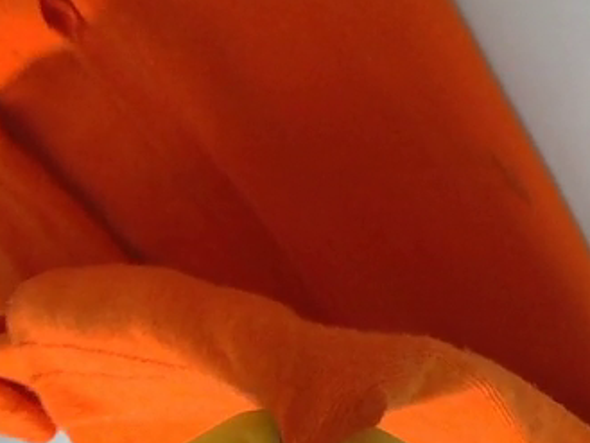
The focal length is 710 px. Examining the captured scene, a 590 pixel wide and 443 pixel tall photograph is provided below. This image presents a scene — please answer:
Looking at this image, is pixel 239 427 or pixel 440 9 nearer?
pixel 239 427

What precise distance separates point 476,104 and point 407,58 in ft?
0.06

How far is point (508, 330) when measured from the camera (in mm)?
174

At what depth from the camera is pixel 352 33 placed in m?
0.14

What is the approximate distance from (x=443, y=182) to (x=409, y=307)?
0.04m

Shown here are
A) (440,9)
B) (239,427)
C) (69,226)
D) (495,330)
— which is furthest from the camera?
(69,226)

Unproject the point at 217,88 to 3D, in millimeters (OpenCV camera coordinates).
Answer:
(-18, -32, 167)

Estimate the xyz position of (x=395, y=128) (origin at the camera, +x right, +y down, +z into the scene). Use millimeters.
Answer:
(22, -21, 154)

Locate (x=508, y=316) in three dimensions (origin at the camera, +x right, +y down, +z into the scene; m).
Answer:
(0.052, 0.023, 0.172)

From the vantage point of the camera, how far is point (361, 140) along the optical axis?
16.0 centimetres

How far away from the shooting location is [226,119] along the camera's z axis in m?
0.17

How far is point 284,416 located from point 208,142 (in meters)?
0.10

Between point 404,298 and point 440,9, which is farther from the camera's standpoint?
point 404,298

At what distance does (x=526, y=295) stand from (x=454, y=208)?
0.092 feet

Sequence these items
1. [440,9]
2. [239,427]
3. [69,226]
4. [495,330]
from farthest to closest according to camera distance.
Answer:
[69,226], [495,330], [440,9], [239,427]

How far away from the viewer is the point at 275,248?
0.19 m

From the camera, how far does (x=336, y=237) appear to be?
0.583 feet

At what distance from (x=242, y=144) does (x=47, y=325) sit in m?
0.06

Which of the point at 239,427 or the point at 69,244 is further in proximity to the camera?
the point at 69,244

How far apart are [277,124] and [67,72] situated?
0.195 feet

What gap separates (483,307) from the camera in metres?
0.17

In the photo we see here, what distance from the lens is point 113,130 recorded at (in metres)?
0.19

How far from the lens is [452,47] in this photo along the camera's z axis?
0.460 ft
